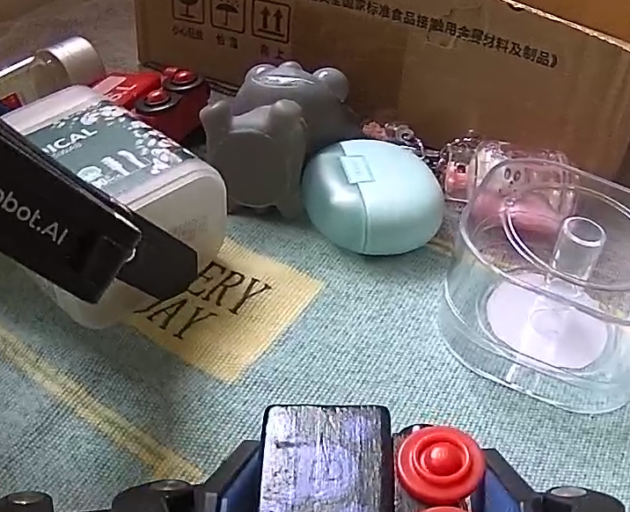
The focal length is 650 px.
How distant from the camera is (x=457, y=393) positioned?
19.2cm

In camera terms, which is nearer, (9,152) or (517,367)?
(9,152)

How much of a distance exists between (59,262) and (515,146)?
18.2cm

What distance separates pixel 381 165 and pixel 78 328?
0.122 meters

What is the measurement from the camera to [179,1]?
307mm

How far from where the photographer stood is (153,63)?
341 millimetres

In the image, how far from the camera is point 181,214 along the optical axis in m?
0.197

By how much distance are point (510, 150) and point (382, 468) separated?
160 mm

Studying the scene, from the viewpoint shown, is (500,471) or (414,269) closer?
(500,471)

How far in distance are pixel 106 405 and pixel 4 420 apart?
0.104ft

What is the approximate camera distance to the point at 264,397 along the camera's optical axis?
0.187 meters

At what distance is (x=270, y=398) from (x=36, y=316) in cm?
8.6

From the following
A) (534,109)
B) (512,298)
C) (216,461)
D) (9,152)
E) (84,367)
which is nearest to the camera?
(9,152)

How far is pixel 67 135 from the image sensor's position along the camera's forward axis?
211 mm

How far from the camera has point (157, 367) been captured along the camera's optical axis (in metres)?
0.193

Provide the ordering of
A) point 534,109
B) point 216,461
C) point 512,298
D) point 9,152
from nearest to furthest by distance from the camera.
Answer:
point 9,152
point 216,461
point 512,298
point 534,109

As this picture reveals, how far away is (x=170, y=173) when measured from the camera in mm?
197

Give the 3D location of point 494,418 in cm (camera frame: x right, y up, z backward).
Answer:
(5.3, -4.8, -18.4)

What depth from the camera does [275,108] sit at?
0.745 feet

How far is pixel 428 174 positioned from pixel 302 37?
0.308 ft

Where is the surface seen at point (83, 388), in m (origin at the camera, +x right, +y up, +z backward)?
(-0.070, -0.038, -0.185)

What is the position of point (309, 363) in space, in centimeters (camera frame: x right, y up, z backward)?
(-0.2, -3.3, -19.8)

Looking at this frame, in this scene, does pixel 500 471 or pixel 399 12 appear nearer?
pixel 500 471
